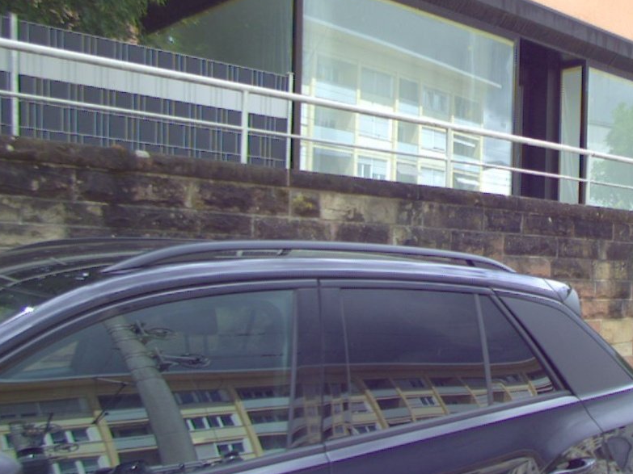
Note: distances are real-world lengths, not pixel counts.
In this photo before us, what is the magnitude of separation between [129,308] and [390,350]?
1.57m

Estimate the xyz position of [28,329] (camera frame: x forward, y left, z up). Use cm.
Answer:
(154, 51, -16)

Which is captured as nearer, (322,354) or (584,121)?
(322,354)

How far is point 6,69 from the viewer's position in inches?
265

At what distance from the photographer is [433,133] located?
1031 cm

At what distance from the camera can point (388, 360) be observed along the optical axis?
3035mm

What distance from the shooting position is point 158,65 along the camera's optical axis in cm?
451

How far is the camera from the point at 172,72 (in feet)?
15.0

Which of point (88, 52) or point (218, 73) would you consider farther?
point (218, 73)

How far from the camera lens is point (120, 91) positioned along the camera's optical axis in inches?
286

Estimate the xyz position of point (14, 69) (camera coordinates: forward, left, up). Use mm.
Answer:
(6705, 2269, 1218)

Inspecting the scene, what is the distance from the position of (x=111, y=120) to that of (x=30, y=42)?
9.90ft

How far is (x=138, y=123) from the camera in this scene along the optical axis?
7.29 metres

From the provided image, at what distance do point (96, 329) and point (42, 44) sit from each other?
289cm

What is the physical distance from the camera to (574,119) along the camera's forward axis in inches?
443

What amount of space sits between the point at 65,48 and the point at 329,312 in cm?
287

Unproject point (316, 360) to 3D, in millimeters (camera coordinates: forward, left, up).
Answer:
(3495, -8, -518)

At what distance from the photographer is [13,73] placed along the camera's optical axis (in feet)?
22.1

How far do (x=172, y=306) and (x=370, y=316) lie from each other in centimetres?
48

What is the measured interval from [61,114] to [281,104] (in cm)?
209

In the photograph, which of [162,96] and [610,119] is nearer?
[162,96]

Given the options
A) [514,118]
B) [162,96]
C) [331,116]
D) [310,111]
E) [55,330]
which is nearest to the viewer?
[55,330]

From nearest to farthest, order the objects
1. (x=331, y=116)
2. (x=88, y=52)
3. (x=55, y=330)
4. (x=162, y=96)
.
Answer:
(x=55, y=330) → (x=88, y=52) → (x=162, y=96) → (x=331, y=116)
